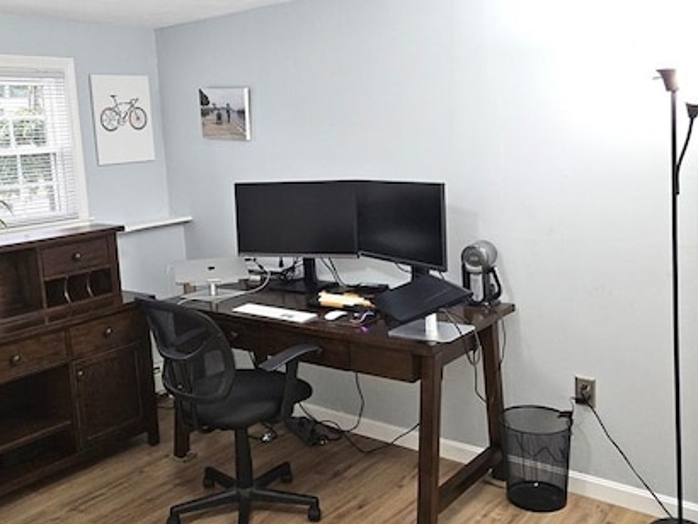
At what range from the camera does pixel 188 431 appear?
353cm

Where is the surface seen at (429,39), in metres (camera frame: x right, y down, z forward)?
(0.35, -0.97, 3.12)

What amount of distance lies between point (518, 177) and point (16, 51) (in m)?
2.54

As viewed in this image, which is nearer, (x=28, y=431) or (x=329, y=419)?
(x=28, y=431)

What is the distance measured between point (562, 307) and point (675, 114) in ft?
2.93

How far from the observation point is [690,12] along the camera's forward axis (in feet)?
8.40

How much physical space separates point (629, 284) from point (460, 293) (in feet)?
2.07

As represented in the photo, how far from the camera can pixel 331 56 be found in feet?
11.3

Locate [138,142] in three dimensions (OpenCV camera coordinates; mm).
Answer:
(-1235, -705, 4121)

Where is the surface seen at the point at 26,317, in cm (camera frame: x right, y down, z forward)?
(-149, 26, 324)

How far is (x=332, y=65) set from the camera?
345 centimetres

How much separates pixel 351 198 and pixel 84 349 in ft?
4.73

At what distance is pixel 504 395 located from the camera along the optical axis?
10.6 feet

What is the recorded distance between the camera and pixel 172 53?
410cm

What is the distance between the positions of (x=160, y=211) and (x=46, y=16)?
1.28 meters

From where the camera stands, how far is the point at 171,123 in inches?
166

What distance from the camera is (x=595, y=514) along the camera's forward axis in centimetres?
296

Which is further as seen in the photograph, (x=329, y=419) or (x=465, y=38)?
(x=329, y=419)

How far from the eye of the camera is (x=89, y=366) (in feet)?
11.0

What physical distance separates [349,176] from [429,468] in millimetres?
1472
